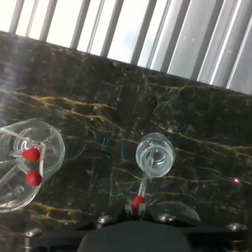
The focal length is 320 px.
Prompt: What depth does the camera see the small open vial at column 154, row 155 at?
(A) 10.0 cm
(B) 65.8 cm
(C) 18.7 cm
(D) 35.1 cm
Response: (D) 35.1 cm

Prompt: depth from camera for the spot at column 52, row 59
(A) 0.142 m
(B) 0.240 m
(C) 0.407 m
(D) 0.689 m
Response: (C) 0.407 m

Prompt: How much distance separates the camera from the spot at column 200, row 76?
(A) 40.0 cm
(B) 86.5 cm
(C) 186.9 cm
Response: (A) 40.0 cm

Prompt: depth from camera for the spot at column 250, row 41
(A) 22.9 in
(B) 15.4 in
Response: (B) 15.4 in

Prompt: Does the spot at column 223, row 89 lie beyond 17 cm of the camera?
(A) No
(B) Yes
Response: (B) Yes

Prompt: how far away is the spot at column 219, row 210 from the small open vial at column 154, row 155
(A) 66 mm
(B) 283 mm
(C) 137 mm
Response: (C) 137 mm

